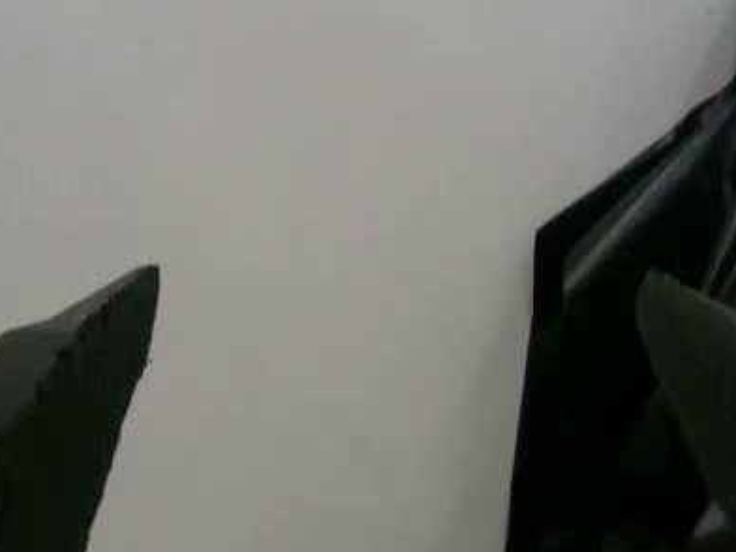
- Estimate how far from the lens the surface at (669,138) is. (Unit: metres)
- 0.432 metres
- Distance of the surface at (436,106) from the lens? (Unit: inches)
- 16.7 inches
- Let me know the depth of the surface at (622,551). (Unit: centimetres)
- 43.6 centimetres
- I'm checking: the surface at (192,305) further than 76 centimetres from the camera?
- no
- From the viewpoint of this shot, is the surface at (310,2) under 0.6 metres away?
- yes
